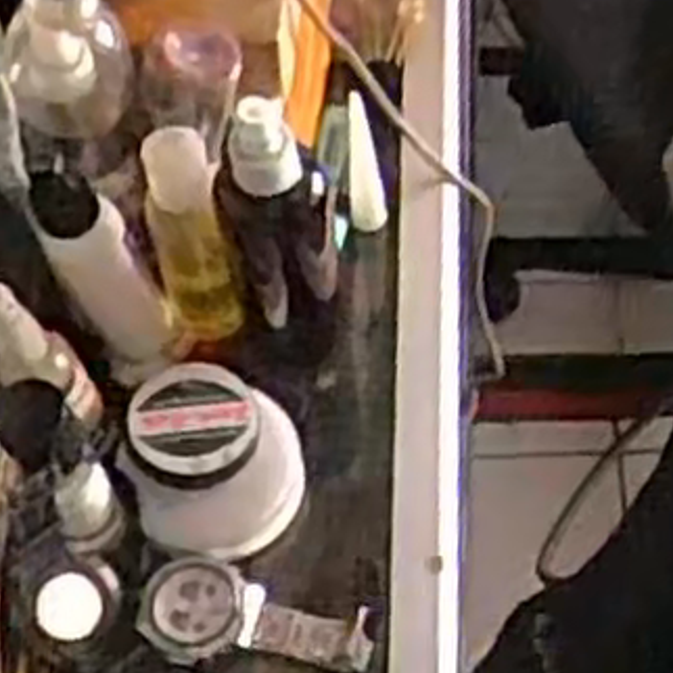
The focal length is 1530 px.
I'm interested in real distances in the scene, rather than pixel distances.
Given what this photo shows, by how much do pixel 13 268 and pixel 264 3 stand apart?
6.54 inches

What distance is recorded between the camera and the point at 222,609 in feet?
2.236

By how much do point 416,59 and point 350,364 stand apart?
18.7 centimetres

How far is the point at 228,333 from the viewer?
2.493ft

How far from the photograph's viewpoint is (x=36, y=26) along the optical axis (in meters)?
0.633

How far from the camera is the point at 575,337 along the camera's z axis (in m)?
1.714

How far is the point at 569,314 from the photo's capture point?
170.7 centimetres

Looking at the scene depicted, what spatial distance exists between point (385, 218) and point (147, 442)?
17.7 centimetres

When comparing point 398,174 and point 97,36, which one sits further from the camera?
point 398,174

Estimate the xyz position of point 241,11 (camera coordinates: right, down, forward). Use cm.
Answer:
(-4.3, -14.9, 70.8)

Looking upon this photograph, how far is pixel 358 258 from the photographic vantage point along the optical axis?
0.772 meters

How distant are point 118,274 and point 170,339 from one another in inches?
1.75

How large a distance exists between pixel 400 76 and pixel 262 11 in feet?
0.520

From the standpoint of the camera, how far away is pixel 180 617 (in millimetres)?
680

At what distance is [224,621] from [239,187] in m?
0.193

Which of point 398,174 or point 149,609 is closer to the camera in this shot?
point 149,609

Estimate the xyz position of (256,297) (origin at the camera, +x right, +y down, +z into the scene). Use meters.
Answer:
(-0.039, -0.019, 0.749)

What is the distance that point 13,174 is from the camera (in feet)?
2.232

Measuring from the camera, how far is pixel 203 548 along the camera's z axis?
27.40 inches

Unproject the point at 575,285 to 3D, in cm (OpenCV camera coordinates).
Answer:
(26.6, -5.7, 168.4)

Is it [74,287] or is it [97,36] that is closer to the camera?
[97,36]
